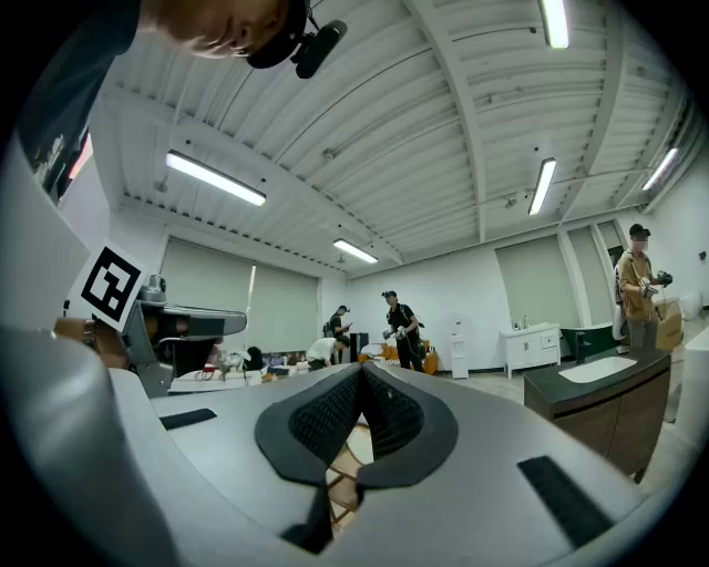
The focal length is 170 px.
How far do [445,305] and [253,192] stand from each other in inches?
149.64

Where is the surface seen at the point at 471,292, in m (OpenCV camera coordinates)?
(2.220, 0.223, 3.127)

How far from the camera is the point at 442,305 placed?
3.425 m

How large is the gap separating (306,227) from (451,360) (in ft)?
12.604

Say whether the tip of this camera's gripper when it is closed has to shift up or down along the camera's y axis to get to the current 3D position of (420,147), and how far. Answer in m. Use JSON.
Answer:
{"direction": "up", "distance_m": 1.465}

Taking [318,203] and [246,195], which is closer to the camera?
[246,195]

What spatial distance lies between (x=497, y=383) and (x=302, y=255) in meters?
4.610

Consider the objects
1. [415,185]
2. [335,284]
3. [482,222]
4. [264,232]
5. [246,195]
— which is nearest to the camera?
[246,195]

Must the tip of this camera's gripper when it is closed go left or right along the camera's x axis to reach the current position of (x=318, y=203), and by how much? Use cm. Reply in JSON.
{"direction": "left", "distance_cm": 58.4}

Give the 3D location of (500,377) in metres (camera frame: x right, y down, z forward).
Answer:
(2.385, 1.668, 2.219)

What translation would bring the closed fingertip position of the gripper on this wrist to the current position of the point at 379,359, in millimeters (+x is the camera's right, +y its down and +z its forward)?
(356, 1706, 3497)

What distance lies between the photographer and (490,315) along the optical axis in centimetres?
282.8

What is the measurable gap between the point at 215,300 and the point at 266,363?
1.541 m

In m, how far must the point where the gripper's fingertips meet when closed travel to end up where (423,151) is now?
2.095

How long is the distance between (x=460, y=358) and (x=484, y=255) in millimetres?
2169

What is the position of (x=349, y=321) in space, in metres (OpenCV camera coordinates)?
(-0.415, 1.132, 4.698)

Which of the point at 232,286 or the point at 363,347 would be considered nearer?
the point at 232,286

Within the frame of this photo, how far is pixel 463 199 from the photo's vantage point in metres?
2.164

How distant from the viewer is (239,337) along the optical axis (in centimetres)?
269.0

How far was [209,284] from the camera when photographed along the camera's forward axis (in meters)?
2.446

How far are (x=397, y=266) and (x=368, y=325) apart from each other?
1732 mm

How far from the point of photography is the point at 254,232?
106.77 inches

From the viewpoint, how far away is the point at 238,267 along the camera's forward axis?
9.579ft

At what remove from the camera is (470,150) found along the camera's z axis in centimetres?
129.6

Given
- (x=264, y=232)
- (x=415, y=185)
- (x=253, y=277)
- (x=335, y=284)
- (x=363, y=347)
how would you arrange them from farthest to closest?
(x=335, y=284) → (x=363, y=347) → (x=253, y=277) → (x=264, y=232) → (x=415, y=185)

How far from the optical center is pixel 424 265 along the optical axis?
12.583ft

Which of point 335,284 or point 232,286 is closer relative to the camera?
point 232,286
